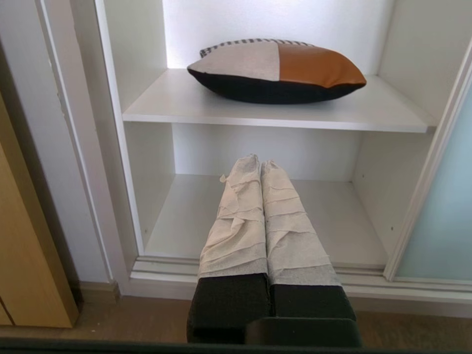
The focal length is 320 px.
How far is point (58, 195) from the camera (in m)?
0.678
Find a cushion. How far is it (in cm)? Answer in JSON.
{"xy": [257, 70], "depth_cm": 69.7}
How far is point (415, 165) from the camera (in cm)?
72.8
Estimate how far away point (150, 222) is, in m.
0.946
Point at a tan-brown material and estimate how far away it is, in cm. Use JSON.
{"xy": [314, 65], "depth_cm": 71.5}
